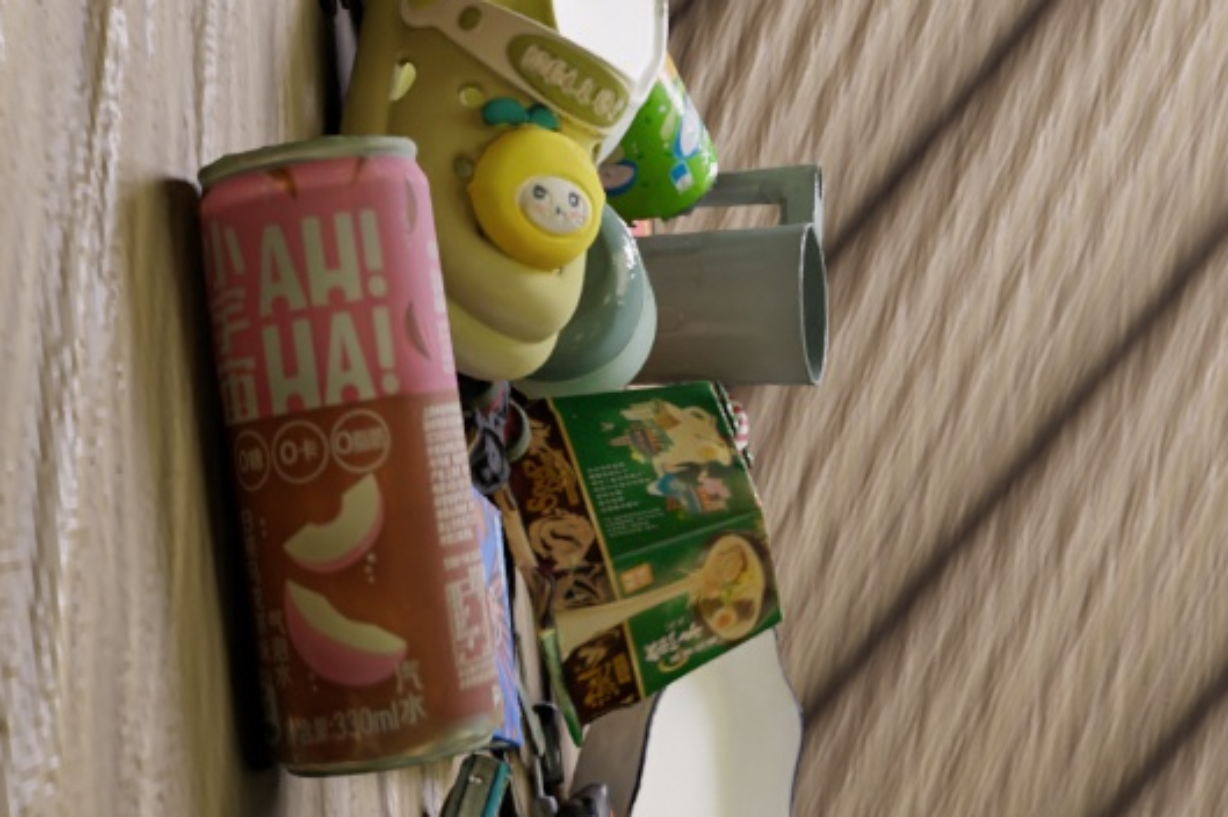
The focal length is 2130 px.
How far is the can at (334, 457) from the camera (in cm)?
51.5
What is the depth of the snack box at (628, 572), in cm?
90.6
